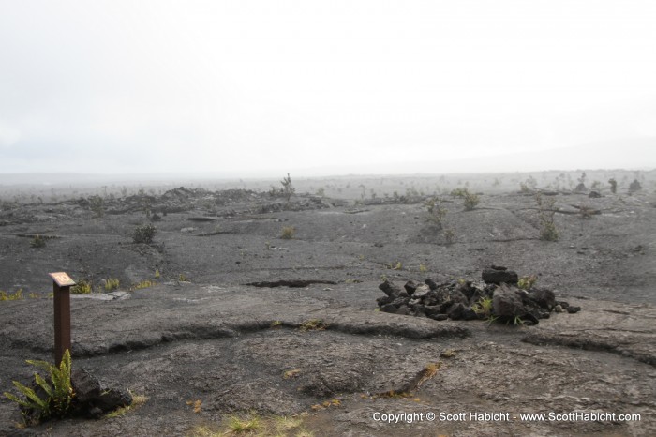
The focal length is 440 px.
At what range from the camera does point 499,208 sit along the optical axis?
22219 mm

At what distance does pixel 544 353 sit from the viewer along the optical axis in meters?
5.77

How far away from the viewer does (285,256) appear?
16234mm

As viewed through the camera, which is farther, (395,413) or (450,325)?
(450,325)

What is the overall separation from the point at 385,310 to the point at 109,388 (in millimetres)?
4634

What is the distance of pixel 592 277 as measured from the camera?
12.3 m

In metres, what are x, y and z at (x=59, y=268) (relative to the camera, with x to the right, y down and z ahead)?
(-8.83, 1.65, 14.59)

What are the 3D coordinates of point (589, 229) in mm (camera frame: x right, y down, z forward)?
(10445, 430, 17688)

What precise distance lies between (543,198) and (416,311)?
21920 millimetres

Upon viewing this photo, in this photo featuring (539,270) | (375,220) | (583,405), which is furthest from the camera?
(375,220)

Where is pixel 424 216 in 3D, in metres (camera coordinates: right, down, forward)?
(4.70, -0.11, 21.48)

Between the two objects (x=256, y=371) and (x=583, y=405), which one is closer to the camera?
(x=583, y=405)

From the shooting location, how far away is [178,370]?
19.4 ft

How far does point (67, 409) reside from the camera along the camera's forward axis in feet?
15.8

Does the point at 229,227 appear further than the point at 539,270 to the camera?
Yes

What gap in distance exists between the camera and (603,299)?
381 inches

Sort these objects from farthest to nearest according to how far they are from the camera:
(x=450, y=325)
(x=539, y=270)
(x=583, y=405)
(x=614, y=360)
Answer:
(x=539, y=270) > (x=450, y=325) > (x=614, y=360) > (x=583, y=405)

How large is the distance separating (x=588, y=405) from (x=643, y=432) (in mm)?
531

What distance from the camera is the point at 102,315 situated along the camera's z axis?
8.38m

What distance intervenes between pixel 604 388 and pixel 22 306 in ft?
33.5

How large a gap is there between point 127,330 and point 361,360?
4.03m

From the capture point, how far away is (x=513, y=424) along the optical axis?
423 cm

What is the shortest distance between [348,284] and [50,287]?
891cm
